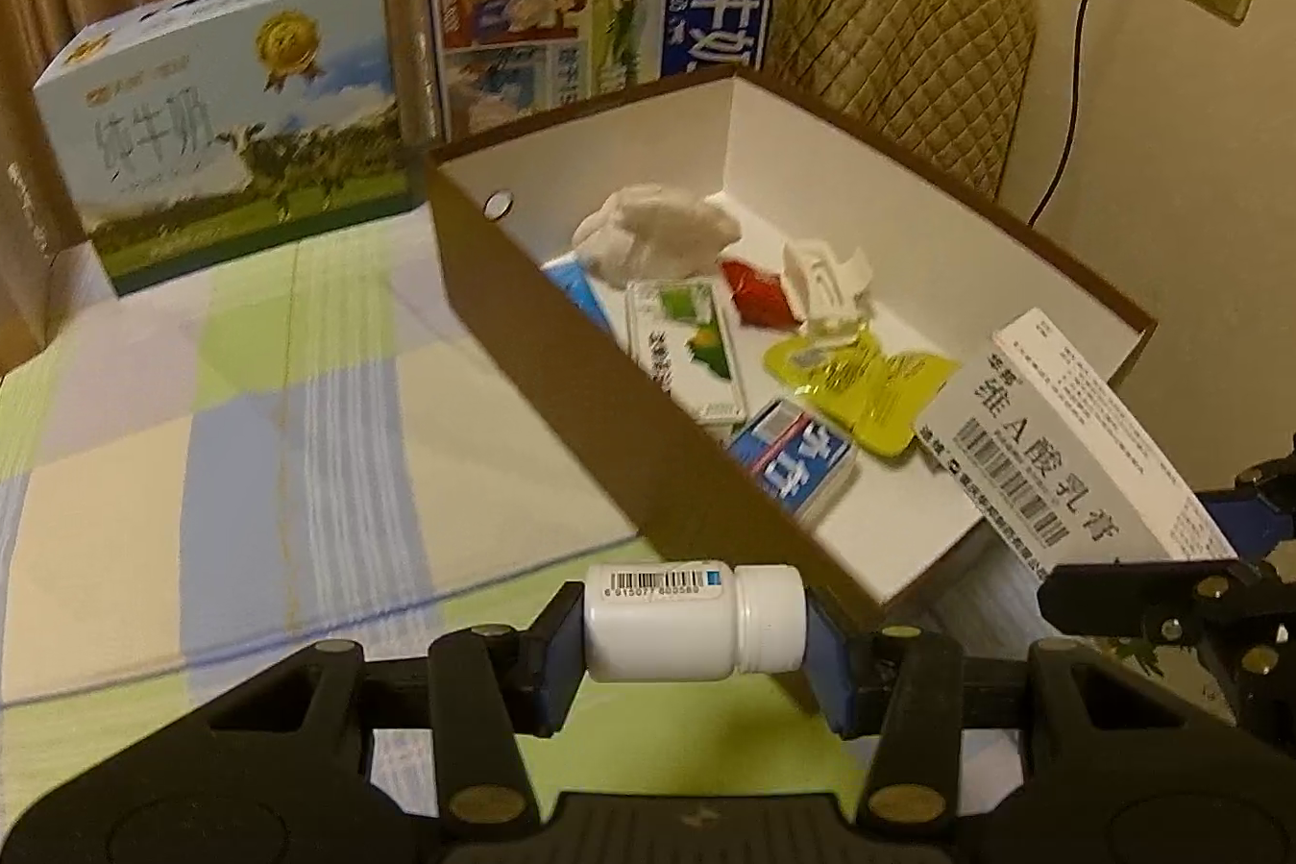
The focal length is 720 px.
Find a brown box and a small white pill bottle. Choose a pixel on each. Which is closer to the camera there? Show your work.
Brown box: at (955, 269), depth ~ 41.1 cm
Small white pill bottle: at (656, 621), depth ~ 13.3 cm
Comparison: 13.3 < 41.1
Closer to the camera: small white pill bottle
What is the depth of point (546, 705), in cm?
9.9
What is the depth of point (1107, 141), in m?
0.694
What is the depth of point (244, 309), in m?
0.429
